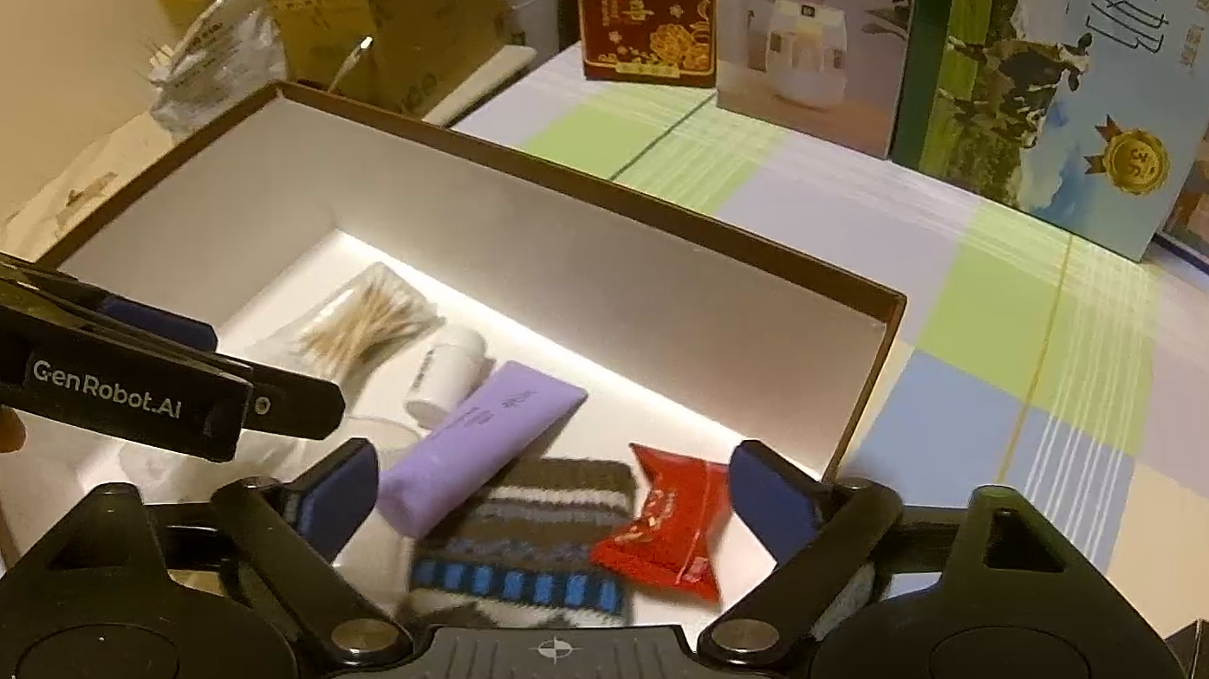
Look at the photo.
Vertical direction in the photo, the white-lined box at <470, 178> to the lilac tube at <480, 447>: down.
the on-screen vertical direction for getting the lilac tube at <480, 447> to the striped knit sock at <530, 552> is down
